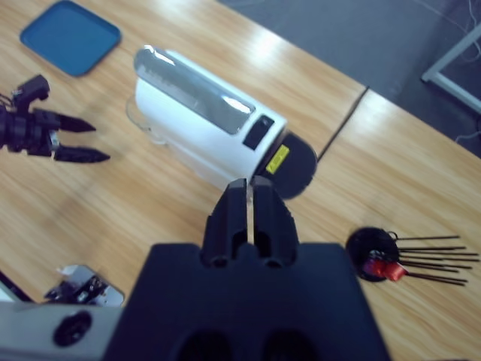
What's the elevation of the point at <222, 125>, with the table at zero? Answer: 21.6 centimeters
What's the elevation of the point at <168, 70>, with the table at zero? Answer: 21.9 centimeters
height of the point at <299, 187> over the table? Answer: 16.7 centimeters
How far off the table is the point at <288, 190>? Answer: 16.7 centimeters
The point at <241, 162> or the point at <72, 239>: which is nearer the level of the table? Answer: The point at <72, 239>
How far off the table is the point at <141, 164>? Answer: 0.0 centimeters
